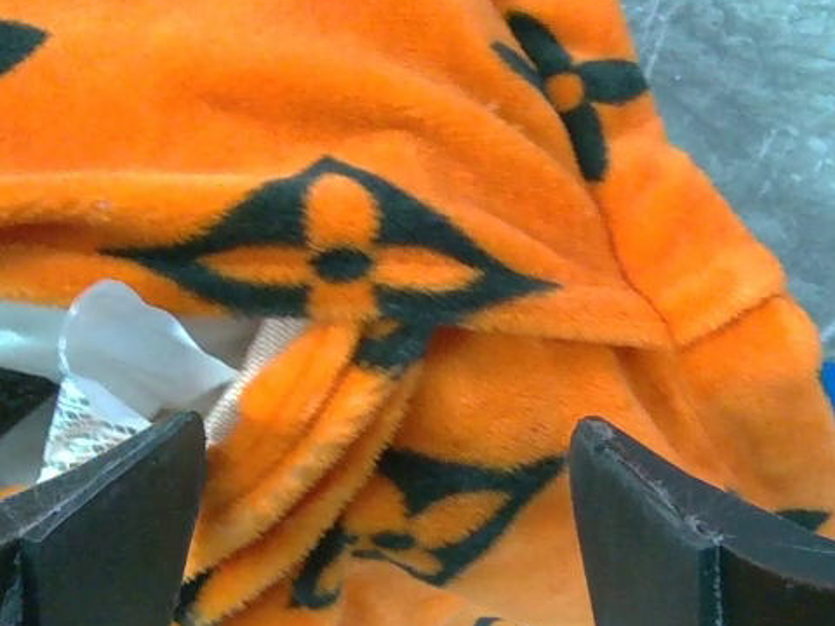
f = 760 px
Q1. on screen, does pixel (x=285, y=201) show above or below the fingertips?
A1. Above.

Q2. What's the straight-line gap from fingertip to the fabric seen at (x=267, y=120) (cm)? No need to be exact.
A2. 7cm.

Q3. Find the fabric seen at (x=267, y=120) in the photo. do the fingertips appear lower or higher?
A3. Lower.

